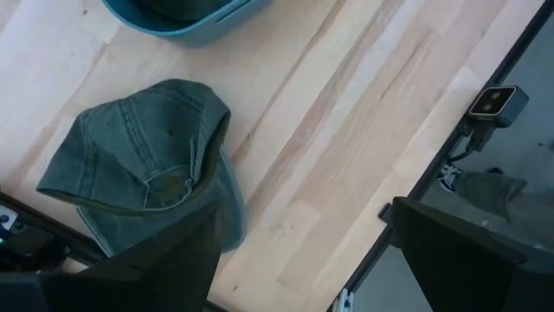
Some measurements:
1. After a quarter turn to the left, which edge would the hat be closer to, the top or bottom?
Bottom
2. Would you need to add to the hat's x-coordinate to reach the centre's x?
Yes
